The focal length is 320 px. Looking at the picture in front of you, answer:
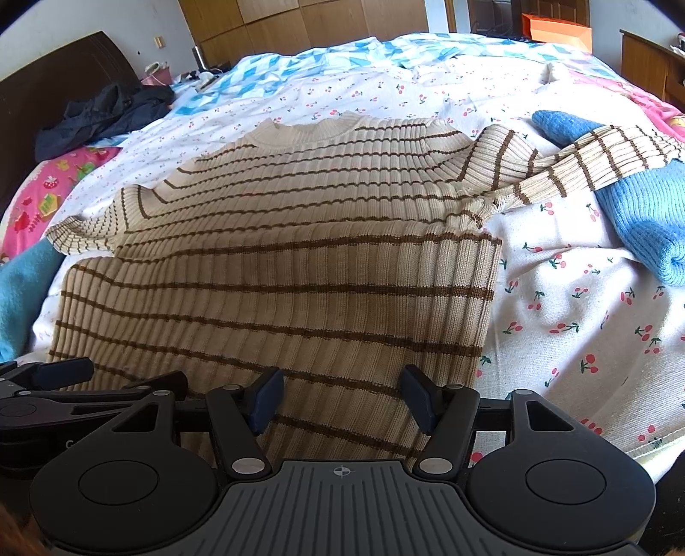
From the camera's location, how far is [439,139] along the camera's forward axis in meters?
0.295

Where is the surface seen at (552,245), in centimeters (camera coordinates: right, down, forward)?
(15.0, -3.6, 19.1)

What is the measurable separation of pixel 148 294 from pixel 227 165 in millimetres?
206

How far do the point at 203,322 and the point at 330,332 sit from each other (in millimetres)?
94

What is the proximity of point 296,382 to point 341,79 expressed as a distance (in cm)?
50.8

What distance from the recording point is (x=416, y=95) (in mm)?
380

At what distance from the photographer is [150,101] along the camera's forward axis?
0.760 m

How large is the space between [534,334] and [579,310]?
37 millimetres

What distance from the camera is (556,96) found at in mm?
303

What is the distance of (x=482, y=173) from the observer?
0.231 m

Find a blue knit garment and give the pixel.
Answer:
(642, 218)

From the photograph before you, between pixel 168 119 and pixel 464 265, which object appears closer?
pixel 464 265

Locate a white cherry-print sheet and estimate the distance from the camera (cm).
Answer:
[569, 308], 15.9 cm

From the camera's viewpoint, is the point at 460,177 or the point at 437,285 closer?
the point at 437,285

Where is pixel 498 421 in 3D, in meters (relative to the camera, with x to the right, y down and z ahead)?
(0.046, 0.037, 0.081)

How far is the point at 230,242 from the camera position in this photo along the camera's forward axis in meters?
0.217

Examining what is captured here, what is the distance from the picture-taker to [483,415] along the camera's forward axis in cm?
8.3

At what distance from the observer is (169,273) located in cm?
23.1

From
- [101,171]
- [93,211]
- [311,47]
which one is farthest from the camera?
[311,47]
